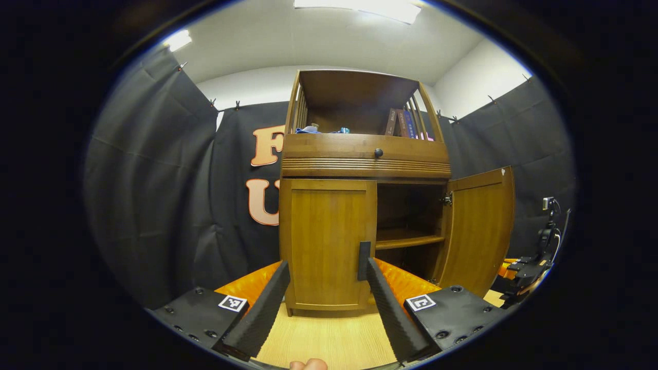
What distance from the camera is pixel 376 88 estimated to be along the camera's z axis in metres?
0.59

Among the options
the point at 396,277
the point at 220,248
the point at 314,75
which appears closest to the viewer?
the point at 396,277

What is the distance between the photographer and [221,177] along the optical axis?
32.41 inches

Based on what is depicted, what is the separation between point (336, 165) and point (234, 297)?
38.3cm

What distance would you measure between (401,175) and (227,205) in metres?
0.89

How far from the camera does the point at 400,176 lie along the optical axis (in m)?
0.41

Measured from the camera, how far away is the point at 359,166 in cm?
41.5

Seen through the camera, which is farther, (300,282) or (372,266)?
(300,282)

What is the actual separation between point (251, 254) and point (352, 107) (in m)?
1.09

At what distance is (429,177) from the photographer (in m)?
0.40

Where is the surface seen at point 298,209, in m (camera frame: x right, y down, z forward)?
(-0.073, 0.063, 0.402)

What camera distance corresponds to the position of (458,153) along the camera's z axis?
0.85 metres

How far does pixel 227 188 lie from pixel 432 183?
0.98 m

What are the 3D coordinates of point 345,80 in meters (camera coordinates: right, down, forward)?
(0.073, -0.513, 0.561)

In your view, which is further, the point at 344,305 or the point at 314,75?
the point at 314,75

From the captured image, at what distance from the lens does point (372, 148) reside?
16.71 inches

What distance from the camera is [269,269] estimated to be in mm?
119
